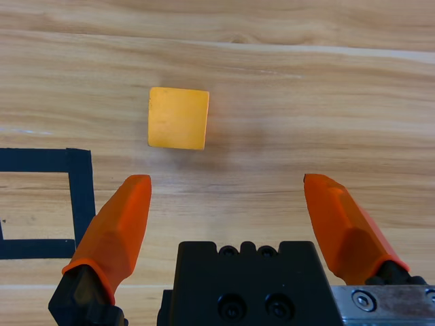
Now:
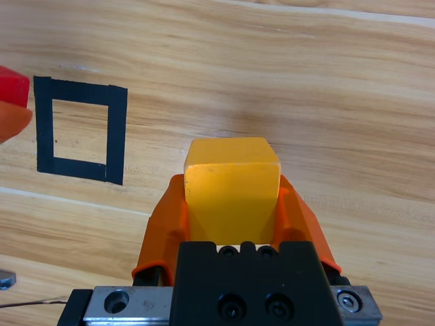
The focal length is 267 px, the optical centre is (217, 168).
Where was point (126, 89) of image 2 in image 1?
[88, 152]
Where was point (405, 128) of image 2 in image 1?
[397, 161]
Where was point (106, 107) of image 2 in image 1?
[66, 174]
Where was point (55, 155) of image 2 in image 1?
[5, 238]
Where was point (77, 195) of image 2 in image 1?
[41, 278]
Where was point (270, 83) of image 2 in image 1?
[258, 129]
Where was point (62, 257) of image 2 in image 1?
out of view
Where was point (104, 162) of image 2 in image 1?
[72, 237]
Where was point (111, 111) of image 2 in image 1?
[73, 178]
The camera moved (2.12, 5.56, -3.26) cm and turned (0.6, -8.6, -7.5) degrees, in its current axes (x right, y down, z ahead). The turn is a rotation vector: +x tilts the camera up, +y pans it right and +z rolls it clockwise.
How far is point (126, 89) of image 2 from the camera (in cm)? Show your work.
In image 1: (88, 152)
Lens distortion: small
Without the rotation = (88, 152) rotated by (-0.6, 8.6, 7.5) degrees = (137, 142)
Shift in y = 142 - 89 = 53 px
Pixels from centre = 142 - 168 = -26 px
Depth = (focal length × move down - pixels from centre × move ahead) / shift = (267 × 5.56 - (-26) × (-3.26)) / 53 = (1484.52 - 84.76) / 53 = 1399.76 / 53 = 26.4 cm
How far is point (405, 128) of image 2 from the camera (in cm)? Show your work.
In image 1: (397, 161)
Lens distortion: small
Without the rotation = (397, 161) rotated by (-0.6, 8.6, 7.5) degrees = (461, 192)
Shift in y = 192 - 128 = 64 px
Pixels from centre = 192 - 168 = 24 px
Depth = (focal length × move down - pixels from centre × move ahead) / shift = (267 × 5.56 - 24 × (-3.26)) / 64 = (1484.52 - (-78.24)) / 64 = 1562.76 / 64 = 24.4 cm
